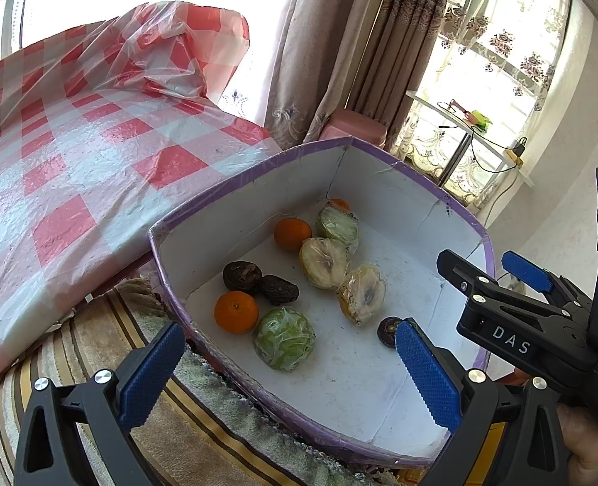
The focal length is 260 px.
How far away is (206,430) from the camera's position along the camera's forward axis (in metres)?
0.09

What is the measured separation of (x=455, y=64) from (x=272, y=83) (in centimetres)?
121.0

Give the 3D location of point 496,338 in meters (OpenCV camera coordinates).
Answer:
(0.091, 0.042, 0.085)

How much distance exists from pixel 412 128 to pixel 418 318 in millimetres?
1531

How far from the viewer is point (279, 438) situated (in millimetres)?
109

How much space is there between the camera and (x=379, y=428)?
19.5 cm

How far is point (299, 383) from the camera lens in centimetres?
21.4

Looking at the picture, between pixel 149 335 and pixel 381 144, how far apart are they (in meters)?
1.17

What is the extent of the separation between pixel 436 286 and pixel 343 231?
0.567ft

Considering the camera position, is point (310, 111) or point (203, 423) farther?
point (310, 111)

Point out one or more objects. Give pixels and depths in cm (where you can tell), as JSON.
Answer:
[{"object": "striped towel", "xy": [206, 432], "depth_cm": 9.1}, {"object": "red-checked plastic cloth", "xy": [61, 153]}]

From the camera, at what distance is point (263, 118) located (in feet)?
3.48

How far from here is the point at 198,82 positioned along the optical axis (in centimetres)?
28.4

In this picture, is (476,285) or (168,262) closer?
(476,285)

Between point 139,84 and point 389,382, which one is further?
point 139,84

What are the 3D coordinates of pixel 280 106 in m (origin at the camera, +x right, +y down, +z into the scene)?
(-0.075, -0.597, 1.001)

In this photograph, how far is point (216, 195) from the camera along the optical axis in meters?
0.20

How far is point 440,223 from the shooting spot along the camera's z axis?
12.79 inches
